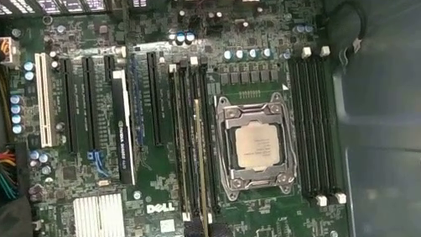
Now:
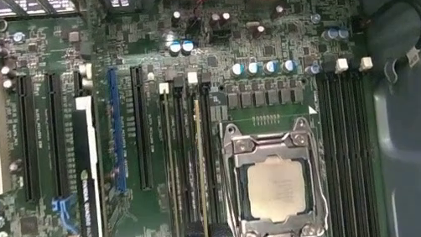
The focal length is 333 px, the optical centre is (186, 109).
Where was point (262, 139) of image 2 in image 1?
[247, 108]
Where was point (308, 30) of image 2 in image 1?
[282, 26]
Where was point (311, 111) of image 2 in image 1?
[284, 88]
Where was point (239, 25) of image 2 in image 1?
[229, 22]
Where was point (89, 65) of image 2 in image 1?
[123, 47]
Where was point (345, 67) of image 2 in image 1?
[309, 54]
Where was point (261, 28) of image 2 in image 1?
[246, 24]
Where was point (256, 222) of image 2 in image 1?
[242, 170]
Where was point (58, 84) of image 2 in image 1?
[92, 65]
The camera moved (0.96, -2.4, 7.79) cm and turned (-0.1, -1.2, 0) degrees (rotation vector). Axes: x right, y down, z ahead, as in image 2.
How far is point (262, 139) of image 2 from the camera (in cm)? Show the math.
Same point in image 1: (247, 108)
Lens distortion: small
Without the rotation = (247, 108) rotated by (0.1, 1.2, 0) degrees = (254, 107)
Shift in y = 107 - 139 = -32 px
Pixels from centre = 107 - 109 = -2 px
Depth = (focal length * move down - pixels from centre * move ahead) / shift = (333 * (-2.4) - (-2) * 7.79) / (-32) = (-799.2 - (-15.58)) / (-32) = -783.62 / (-32) = 24.5 cm
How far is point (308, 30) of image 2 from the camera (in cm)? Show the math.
Same point in image 1: (282, 26)
Lens distortion: small
Without the rotation = (282, 26) rotated by (0.1, 1.2, 0) degrees = (290, 25)
Shift in x = 290 - 308 = -18 px
Pixels from centre = 290 - 186 = 104 px
Depth = (focal length * move right - pixels from centre * move ahead) / shift = (333 * 0.96 - 104 * 7.79) / (-18) = (319.68 - 810.16) / (-18) = -490.48 / (-18) = 27.2 cm
